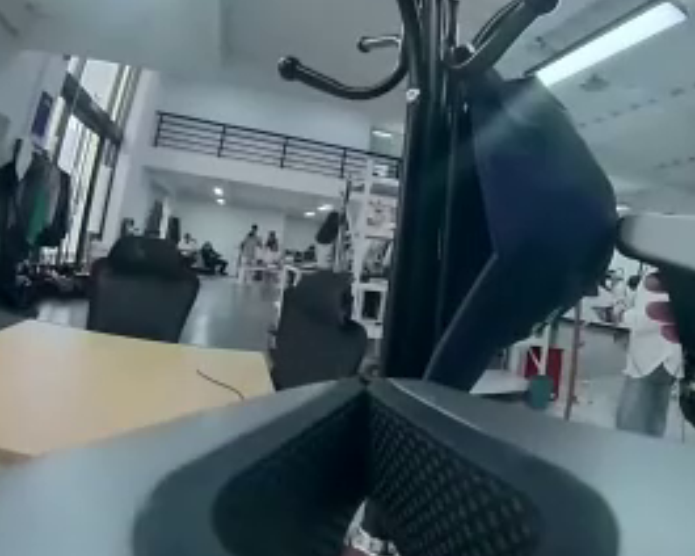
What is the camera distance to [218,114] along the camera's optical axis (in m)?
3.826

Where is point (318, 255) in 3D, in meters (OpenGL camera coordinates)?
(-0.331, 0.248, -4.514)

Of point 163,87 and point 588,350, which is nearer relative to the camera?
point 163,87

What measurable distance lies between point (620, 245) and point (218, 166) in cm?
411.6

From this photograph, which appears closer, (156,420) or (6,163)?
(156,420)

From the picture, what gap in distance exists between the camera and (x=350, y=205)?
3.359m

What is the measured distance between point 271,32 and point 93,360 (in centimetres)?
259.8

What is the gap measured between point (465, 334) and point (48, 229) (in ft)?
13.812

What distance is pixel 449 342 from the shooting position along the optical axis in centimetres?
24.9

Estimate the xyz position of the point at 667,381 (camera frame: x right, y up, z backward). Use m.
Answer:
(1.716, -0.641, -1.821)

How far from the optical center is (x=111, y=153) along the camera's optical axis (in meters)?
4.122

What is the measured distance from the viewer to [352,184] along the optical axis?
3380 millimetres

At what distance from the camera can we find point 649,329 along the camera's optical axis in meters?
1.854

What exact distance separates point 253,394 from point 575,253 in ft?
3.702

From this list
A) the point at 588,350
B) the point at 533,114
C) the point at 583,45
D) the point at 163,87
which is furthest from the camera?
the point at 588,350

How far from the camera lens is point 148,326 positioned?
1.656 meters

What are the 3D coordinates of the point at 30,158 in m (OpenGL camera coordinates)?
(-2.884, 0.945, -2.923)

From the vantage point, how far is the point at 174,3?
2.221 metres

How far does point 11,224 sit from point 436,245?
3.963 meters

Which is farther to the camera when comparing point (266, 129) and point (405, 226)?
point (266, 129)

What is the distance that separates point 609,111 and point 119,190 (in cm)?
514.1

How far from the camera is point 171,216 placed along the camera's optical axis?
15.103 ft

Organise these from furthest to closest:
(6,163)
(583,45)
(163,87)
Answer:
(163,87) → (6,163) → (583,45)
